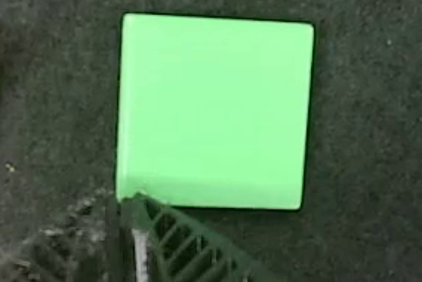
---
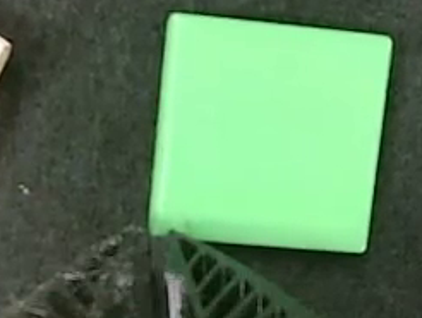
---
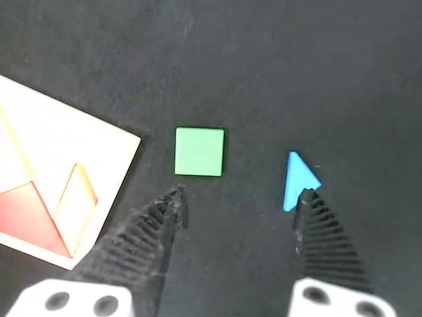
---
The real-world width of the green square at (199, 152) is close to 0.037 m.
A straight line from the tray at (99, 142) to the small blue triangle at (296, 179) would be 0.155 m long.
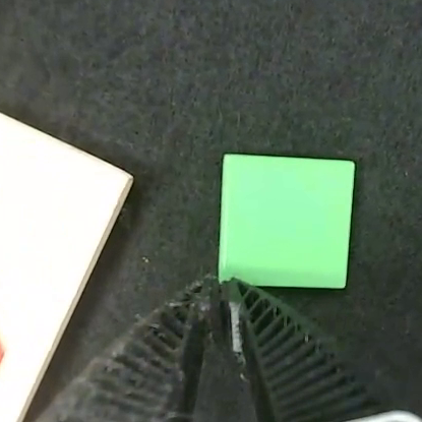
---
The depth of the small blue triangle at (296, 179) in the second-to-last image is 0.234 m.
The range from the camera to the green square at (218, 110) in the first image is 0.128 m.
